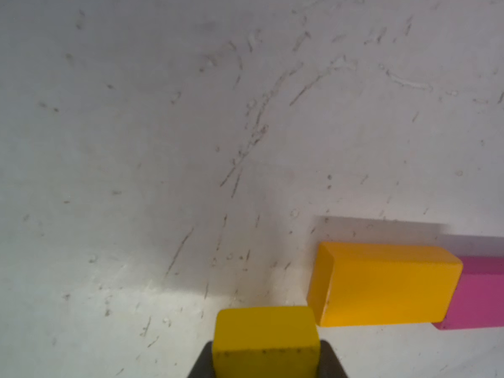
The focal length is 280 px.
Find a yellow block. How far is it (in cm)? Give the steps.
Location: (374, 283)
Edges: (310, 283), (454, 290)
Size in pixels = √((454 - 310)² + (290 - 283)²) = 144 px
Physical size ≈ 6.2 cm
Depth = focal length · physical size / size in pixels = 280 · 6.2 / 144 = 12.1 cm
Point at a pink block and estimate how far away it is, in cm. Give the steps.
Location: (503, 289)
Edges: (495, 257), (495, 326)
Size in pixels = 326 - 257 = 69 px
Physical size ≈ 3.1 cm
Depth = focal length · physical size / size in pixels = 280 · 3.1 / 69 = 12.6 cm
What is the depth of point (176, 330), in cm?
11.4
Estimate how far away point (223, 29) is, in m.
0.09
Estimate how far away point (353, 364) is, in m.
0.14
